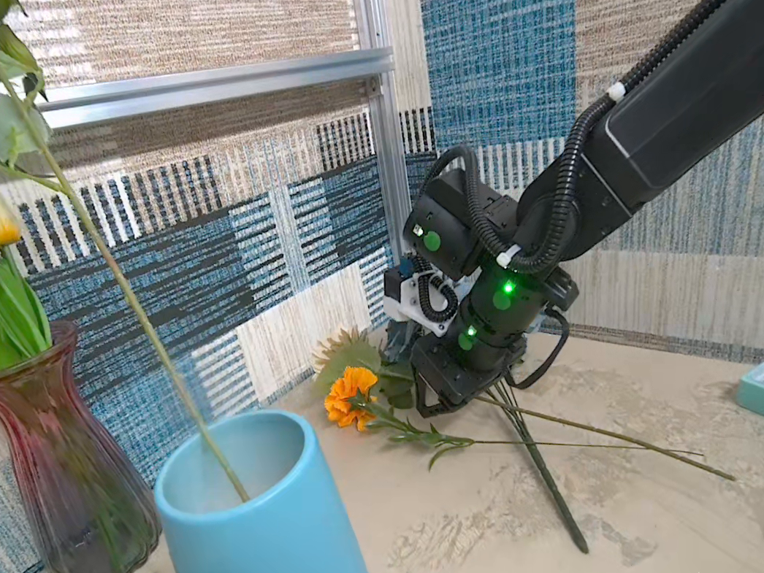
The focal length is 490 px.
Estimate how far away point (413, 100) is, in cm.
76.9
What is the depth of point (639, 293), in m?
0.674
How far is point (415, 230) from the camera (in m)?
0.405
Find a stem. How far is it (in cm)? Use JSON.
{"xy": [514, 409], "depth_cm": 54.1}
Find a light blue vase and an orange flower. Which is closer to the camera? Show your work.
Light blue vase: pixel (271, 567), depth: about 19.1 cm
Orange flower: pixel (358, 378), depth: about 59.4 cm
Comparison: 19.1 < 59.4
Answer: light blue vase
